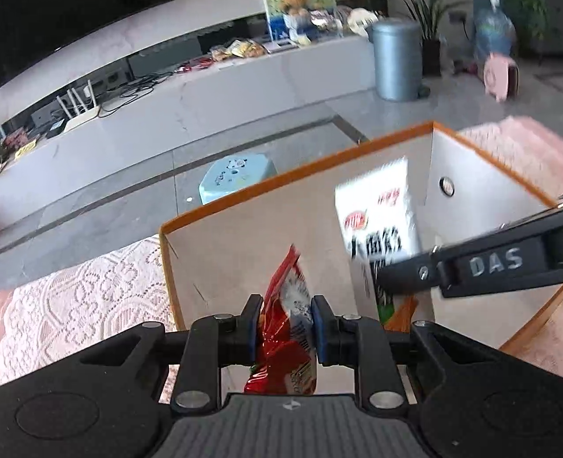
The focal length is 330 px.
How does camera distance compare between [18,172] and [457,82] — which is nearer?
[18,172]

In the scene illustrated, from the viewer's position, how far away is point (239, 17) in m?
1.365

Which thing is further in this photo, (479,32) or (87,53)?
(479,32)

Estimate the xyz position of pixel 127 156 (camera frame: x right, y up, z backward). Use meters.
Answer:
(-0.729, 0.342, -1.418)

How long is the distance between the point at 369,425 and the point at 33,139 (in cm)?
189.0

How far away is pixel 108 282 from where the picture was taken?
1.215 feet

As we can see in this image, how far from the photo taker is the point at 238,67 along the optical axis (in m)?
1.316

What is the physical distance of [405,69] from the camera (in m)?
1.306

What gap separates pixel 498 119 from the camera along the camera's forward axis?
1.182 metres

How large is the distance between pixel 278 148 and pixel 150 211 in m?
0.562

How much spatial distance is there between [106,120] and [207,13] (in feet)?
2.270

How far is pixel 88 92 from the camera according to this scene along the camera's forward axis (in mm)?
1320

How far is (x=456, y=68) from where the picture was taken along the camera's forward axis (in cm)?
161.4

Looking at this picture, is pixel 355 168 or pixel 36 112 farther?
pixel 36 112

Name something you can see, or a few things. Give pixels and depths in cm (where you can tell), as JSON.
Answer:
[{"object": "orange box", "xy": [298, 171]}, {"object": "lace tablecloth", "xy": [82, 297]}, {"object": "red snack bag", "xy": [285, 328], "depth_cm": 12.4}]

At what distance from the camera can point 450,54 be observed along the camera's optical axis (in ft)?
5.634

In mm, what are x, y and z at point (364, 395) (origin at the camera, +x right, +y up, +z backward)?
(17, -35, -62)

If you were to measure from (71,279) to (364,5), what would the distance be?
1.837 meters
